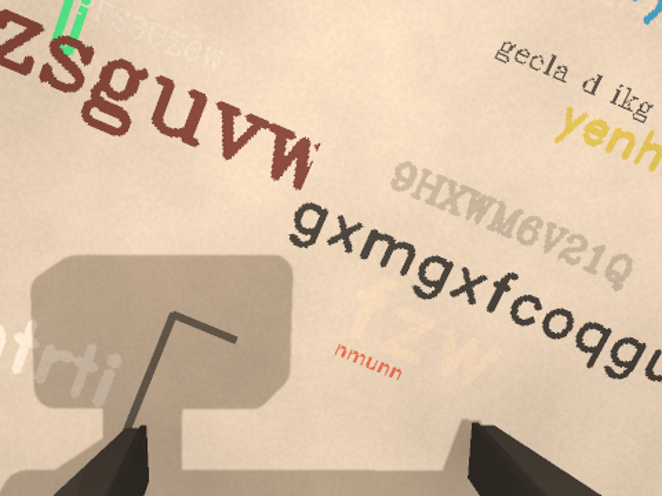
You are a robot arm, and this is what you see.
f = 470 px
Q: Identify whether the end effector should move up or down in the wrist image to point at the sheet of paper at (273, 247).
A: up
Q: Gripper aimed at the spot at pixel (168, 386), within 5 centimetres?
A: yes
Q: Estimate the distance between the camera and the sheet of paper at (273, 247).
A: around 9.4 centimetres
